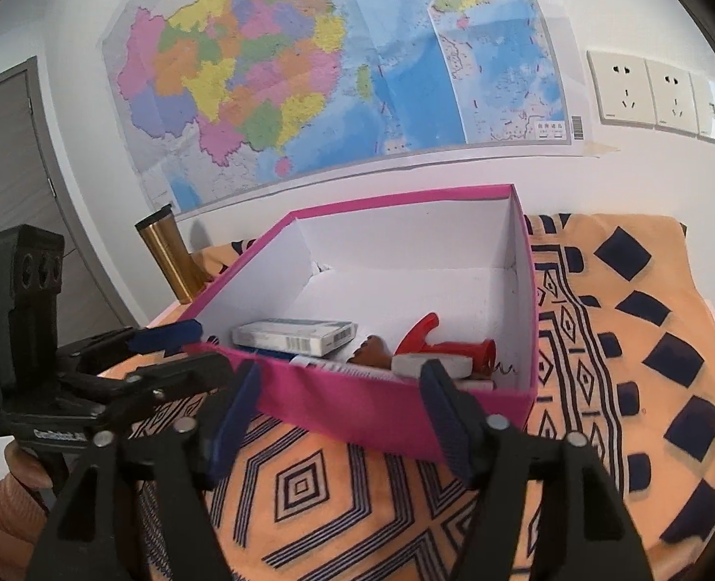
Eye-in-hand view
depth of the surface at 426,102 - 29 cm
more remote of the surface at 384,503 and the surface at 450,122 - the surface at 450,122
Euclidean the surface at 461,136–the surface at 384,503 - 37 cm
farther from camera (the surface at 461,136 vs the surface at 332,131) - the surface at 332,131
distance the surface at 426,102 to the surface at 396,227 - 16 cm
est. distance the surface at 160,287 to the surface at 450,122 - 109 cm
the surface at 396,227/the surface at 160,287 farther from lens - the surface at 160,287
